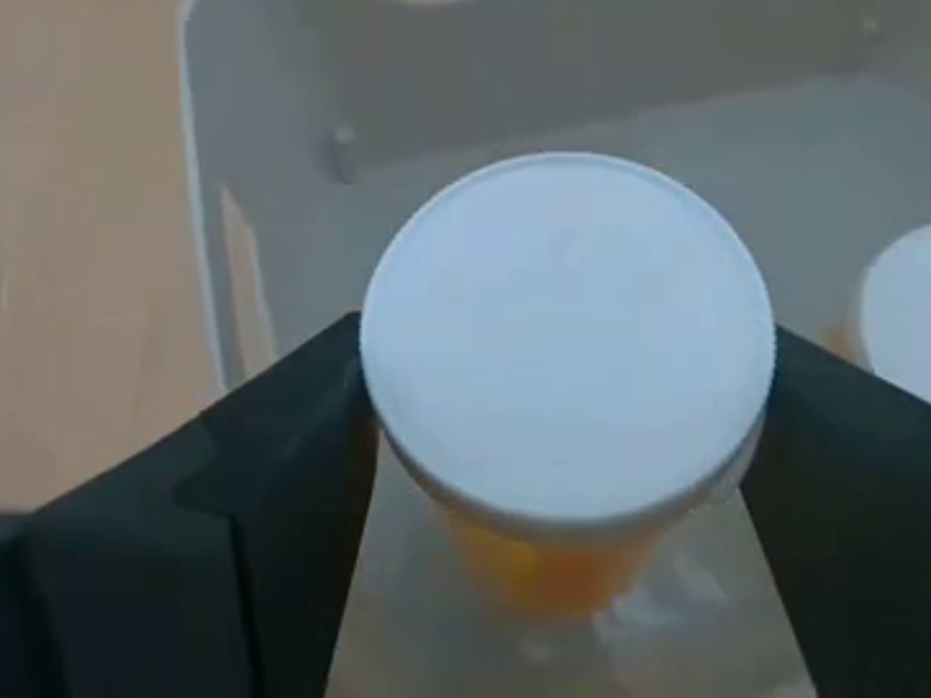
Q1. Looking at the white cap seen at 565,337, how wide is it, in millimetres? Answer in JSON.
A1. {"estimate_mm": 46}

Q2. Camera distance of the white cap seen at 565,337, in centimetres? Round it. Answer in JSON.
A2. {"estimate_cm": 9}

